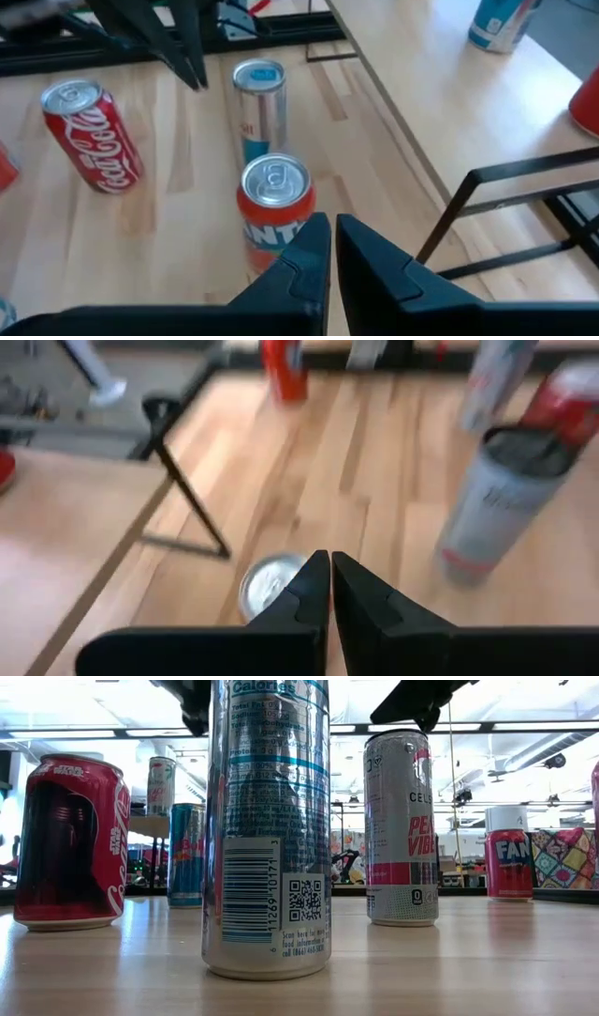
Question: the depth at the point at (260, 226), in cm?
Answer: 28.4

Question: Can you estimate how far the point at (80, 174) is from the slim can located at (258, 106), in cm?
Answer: 21.5

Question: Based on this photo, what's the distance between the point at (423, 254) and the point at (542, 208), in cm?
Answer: 22.0

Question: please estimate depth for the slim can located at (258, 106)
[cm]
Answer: 35.5

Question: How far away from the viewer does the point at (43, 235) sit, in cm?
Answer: 38.4

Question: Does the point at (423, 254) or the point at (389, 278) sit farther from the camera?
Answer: point at (423, 254)

